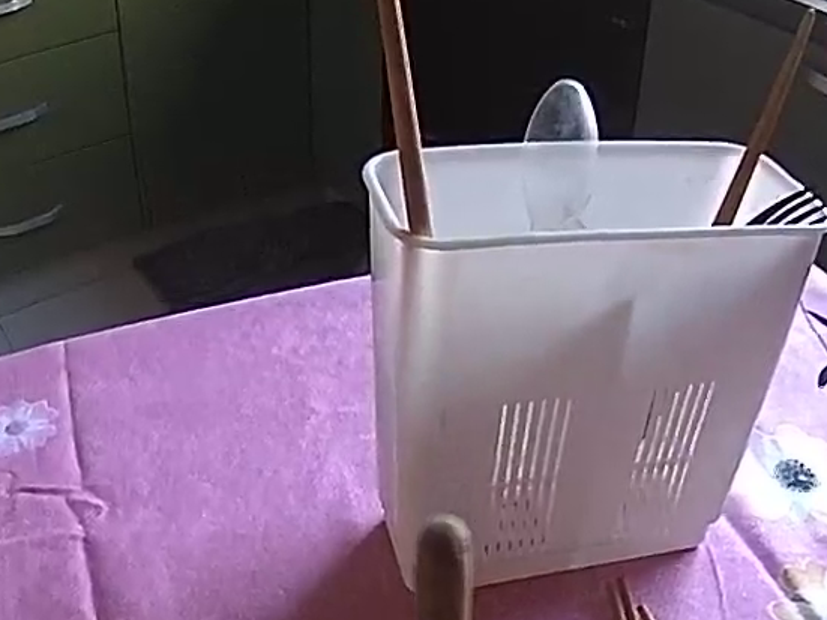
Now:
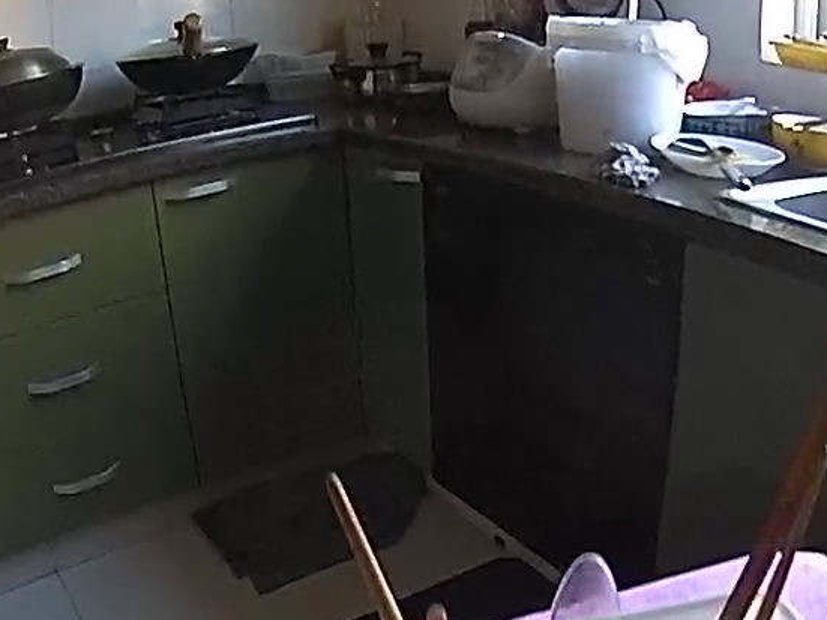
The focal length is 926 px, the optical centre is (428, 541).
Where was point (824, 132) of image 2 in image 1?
out of view
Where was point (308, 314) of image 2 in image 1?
[261, 60]
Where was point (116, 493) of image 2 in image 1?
[58, 236]
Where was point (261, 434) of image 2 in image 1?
[208, 179]
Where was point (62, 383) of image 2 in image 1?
[7, 123]
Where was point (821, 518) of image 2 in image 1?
hidden
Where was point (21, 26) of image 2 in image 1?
out of view
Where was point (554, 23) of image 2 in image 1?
out of view
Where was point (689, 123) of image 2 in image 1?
out of view
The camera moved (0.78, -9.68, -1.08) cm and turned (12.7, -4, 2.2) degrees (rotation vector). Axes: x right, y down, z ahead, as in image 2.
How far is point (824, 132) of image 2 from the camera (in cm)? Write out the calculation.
Match in image 1: out of view, so can't triangulate
Depth by eye ≈ 124.1 cm
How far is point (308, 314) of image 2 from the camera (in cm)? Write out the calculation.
Match in image 1: (261, 60)
Lens distortion: too large to triangulate
Depth by eye ≈ 188.1 cm
